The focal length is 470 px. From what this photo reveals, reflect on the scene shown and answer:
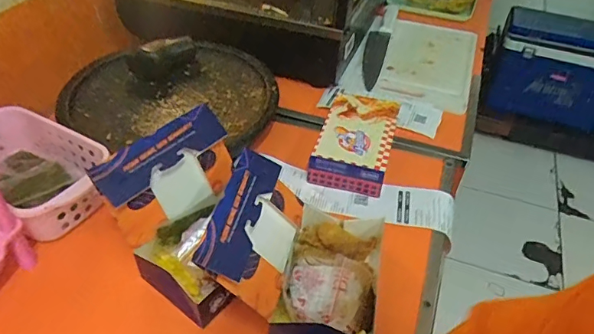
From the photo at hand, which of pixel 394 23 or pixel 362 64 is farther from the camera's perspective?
pixel 394 23

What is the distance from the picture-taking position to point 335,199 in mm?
696

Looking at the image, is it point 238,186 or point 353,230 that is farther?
point 353,230

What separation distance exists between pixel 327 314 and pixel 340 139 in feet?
0.944

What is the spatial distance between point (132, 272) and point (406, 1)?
978mm

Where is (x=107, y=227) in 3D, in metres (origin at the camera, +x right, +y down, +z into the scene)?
(-0.222, 0.070, 0.551)

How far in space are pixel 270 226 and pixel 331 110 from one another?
0.949 ft

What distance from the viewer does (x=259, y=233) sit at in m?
0.515

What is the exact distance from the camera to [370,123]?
742 millimetres

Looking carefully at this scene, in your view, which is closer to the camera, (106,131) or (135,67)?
(106,131)

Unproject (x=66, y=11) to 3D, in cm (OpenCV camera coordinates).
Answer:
(-44.5, -30.1, 91.1)

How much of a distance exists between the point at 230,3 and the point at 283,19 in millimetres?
109

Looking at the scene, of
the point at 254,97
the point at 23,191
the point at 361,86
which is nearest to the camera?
the point at 23,191

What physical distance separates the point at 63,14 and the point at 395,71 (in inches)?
26.11

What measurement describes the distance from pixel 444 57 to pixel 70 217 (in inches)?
30.55

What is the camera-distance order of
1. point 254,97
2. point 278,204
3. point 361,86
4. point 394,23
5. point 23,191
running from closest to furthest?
point 278,204 → point 23,191 → point 254,97 → point 361,86 → point 394,23

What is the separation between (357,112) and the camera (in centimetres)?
75.9

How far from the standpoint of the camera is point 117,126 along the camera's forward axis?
755 millimetres

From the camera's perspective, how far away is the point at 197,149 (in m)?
0.595

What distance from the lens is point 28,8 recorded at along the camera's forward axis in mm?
887

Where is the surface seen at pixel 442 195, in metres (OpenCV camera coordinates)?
(0.218, 0.043, 0.706)

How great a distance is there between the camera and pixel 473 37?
110.4 cm

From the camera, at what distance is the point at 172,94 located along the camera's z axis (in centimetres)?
83.1
